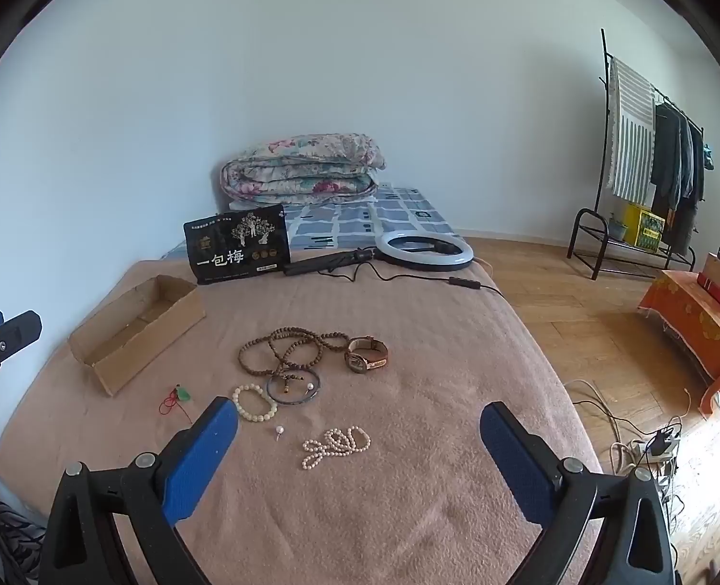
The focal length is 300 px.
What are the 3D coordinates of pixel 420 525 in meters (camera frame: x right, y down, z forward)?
(0.057, 0.214, 0.205)

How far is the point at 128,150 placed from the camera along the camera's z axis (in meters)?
0.617

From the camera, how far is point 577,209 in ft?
5.565

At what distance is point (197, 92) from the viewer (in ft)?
3.023

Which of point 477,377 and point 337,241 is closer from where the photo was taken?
point 477,377

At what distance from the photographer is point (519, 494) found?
0.215ft

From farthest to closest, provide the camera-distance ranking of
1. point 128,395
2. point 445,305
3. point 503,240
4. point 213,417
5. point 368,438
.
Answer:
point 503,240 > point 445,305 > point 128,395 > point 368,438 > point 213,417

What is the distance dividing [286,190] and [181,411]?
1127mm

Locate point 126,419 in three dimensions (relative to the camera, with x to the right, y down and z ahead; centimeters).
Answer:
(-32.8, 17.0, 28.6)

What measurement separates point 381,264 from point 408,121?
129.0 centimetres

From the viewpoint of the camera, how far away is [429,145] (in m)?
1.593

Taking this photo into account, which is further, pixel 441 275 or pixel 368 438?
pixel 441 275

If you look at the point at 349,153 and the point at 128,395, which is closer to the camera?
the point at 128,395

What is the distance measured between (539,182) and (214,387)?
2.128 metres

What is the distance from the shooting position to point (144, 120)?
650 millimetres

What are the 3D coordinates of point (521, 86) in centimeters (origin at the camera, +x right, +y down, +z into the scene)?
(103.7, -135.5, 134.4)

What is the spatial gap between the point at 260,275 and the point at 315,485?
0.498m

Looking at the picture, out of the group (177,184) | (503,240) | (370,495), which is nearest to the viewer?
(370,495)

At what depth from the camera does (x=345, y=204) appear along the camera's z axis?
4.237ft

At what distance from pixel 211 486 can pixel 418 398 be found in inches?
10.49

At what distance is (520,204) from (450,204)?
1.683ft

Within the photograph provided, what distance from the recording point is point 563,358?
2.750ft

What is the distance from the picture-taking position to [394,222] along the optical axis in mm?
1053
